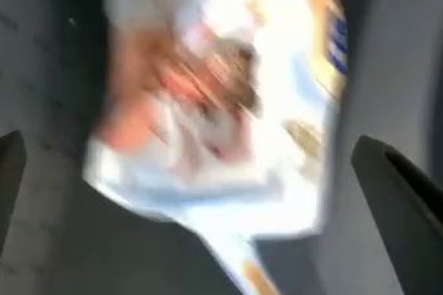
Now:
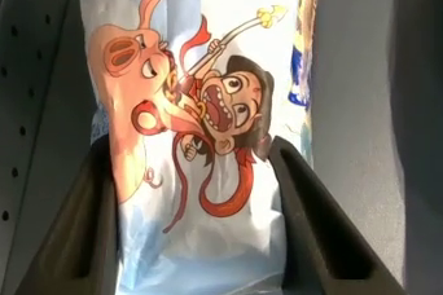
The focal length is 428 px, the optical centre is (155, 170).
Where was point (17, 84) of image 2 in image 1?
[86, 33]
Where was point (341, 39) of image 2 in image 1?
[392, 21]
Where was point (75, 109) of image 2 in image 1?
hidden
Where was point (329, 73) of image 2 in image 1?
[374, 53]
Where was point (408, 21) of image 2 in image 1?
out of view
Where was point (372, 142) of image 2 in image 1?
[401, 125]
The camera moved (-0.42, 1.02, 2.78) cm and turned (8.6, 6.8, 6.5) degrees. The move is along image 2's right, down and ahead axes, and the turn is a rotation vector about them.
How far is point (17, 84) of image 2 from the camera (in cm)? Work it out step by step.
Same point in image 1: (86, 33)
Lens distortion: small
With the camera's turn undone = (86, 33) rotated by (-8.6, -6.8, -6.5) degrees = (24, 110)
Shift in y = 110 − 84 = 26 px
Pixels from centre = 110 − 170 = -60 px
Depth = (focal length × move down − pixels from centre × move ahead) ÷ shift = (428 × 1.02 − (-60) × 2.78) ÷ 26 = (436.56 − (-166.8)) ÷ 26 = 603.36 ÷ 26 = 23.2 cm
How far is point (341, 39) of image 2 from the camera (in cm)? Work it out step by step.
Same point in image 1: (392, 21)
Lens distortion: small
With the camera's turn undone = (392, 21) rotated by (-8.6, -6.8, -6.5) degrees = (308, 75)
Shift in y = 75 − 39 = 36 px
Pixels from centre = 75 − 170 = -95 px
Depth = (focal length × move down − pixels from centre × move ahead) ÷ shift = (428 × 1.02 − (-95) × 2.78) ÷ 36 = (436.56 − (-264.1)) ÷ 36 = 700.66 ÷ 36 = 19.5 cm
